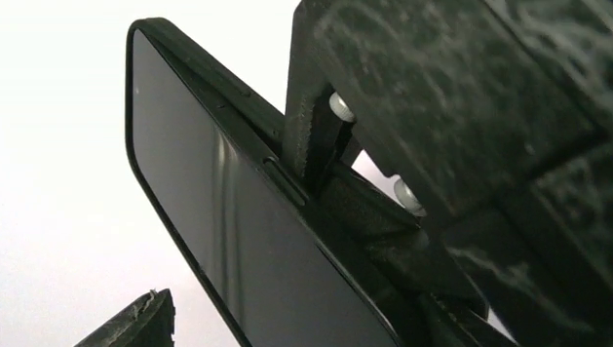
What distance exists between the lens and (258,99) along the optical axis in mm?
126

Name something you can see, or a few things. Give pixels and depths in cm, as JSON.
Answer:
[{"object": "phone", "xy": [259, 272], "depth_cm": 12.7}]

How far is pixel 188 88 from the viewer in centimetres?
12.7

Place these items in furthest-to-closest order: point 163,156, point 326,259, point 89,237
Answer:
point 89,237 → point 163,156 → point 326,259

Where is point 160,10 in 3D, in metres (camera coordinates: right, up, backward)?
(-0.145, 0.162, -0.405)

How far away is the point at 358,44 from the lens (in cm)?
6.9

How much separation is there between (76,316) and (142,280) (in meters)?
0.09

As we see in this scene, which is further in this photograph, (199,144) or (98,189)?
(98,189)

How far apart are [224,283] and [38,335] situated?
1.434 ft

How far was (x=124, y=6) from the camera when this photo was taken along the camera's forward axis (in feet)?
1.31

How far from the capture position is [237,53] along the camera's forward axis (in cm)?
41.8

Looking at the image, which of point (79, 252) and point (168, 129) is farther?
point (79, 252)

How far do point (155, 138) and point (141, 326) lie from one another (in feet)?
0.32

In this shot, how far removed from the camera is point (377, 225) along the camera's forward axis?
4.10 inches

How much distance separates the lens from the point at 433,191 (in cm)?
6.8

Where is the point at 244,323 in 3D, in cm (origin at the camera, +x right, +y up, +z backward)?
(-2.2, -5.2, -14.6)

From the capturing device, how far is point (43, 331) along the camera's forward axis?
45.9 cm

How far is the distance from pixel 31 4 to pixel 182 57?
14.49 inches
